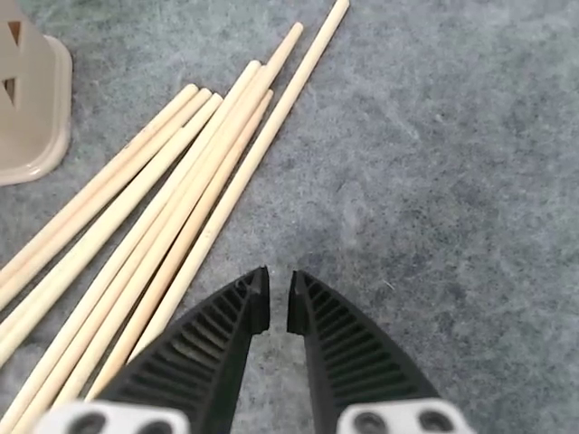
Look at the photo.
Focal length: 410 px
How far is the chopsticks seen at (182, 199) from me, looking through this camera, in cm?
The chopsticks seen at (182, 199) lies at roughly 15.8 cm from the camera.
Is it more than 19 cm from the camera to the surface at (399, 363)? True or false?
false
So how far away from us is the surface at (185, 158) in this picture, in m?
The range from the camera to the surface at (185, 158) is 0.163 m.
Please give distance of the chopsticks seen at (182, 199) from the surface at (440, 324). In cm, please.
The actual distance between the chopsticks seen at (182, 199) and the surface at (440, 324) is close to 10.2 cm.
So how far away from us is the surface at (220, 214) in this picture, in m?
Seen from the camera, the surface at (220, 214) lies at a depth of 0.154 m.
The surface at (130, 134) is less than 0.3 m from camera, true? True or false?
true
